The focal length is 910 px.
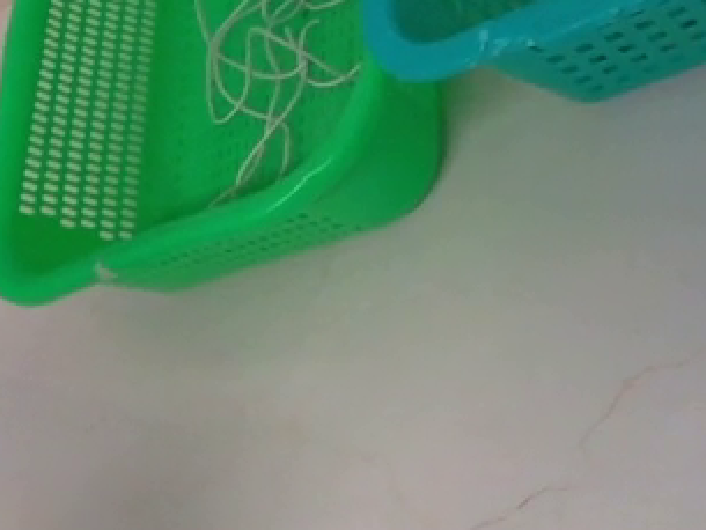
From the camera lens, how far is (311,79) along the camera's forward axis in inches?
19.24

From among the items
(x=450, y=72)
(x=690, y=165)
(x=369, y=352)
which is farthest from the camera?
(x=369, y=352)

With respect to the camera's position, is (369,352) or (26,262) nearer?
(369,352)

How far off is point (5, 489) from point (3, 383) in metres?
0.08

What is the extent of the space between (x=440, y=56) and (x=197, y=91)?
0.924 feet

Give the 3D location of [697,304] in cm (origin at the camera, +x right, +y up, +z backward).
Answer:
(12.3, -1.4, -33.2)

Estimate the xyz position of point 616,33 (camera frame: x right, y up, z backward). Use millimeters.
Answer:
(89, 78, -316)

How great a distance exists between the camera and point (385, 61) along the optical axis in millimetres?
314

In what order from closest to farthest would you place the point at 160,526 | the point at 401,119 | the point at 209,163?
the point at 401,119 < the point at 160,526 < the point at 209,163

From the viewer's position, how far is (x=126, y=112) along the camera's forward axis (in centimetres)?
54.8

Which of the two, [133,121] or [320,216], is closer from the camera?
[320,216]

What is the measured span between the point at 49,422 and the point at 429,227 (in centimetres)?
28.1

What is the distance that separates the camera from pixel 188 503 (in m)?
0.45

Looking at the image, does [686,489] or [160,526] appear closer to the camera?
[686,489]

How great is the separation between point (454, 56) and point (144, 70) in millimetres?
320

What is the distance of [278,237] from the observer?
0.41 m

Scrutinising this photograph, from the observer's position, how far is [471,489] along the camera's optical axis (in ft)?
1.19

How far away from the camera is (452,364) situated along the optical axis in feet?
1.27

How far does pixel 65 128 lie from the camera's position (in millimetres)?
517

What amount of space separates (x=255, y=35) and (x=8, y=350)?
269mm

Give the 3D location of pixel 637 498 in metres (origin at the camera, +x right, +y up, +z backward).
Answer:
(0.100, -0.082, -0.321)

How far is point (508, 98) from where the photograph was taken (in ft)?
1.36

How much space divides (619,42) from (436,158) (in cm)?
11.4
